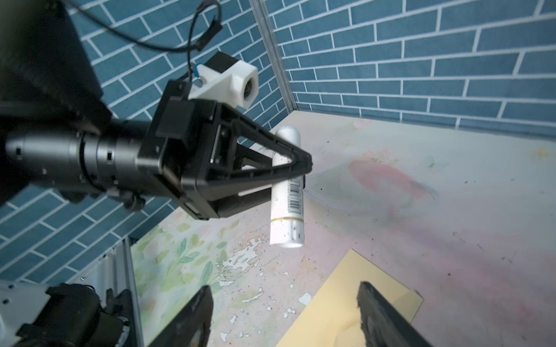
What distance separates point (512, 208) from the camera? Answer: Its depth is about 29.1 centimeters.
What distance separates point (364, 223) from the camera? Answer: Its depth is about 35.9 centimeters.
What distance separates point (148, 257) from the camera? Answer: Its depth is about 50.6 centimeters.
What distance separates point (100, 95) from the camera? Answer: Its depth is about 13.8 centimeters.
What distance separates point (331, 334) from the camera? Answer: Its depth is about 26.5 centimeters.
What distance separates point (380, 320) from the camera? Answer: Its depth is about 7.1 centimeters.
